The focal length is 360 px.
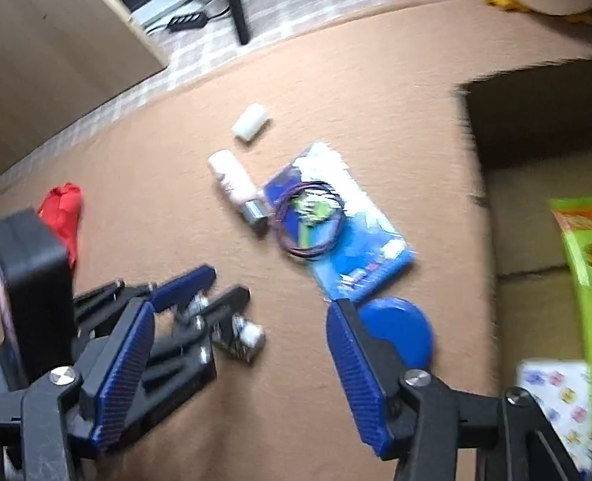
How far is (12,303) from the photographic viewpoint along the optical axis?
0.348ft

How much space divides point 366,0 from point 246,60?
0.137m

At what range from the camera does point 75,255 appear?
345mm

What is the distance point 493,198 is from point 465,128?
0.064 m

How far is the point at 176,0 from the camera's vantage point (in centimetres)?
41.9

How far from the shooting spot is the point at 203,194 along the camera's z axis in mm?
299

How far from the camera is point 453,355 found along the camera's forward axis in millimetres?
188

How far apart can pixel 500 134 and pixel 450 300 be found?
10.3 centimetres

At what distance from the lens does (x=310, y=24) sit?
310mm

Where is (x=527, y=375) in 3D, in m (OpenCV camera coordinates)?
(0.113, 0.065, 0.141)

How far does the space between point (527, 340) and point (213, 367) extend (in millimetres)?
174

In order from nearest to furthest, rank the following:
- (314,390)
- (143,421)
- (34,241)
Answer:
(34,241) → (143,421) → (314,390)

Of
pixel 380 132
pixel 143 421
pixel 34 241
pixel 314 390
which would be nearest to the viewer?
pixel 34 241

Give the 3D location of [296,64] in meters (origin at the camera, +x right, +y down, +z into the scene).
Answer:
(0.004, -0.155, 0.298)

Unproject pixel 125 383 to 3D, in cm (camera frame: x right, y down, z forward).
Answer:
(-4.3, 3.9, 8.3)

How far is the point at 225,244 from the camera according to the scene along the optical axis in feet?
0.902

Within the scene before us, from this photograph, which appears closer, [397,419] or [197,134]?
[397,419]

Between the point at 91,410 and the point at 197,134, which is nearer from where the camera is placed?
the point at 91,410

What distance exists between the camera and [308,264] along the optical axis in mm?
236

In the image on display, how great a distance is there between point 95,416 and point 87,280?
1.048 ft

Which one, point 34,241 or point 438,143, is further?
point 438,143

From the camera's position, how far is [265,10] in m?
0.346

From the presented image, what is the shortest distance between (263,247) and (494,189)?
0.161 metres
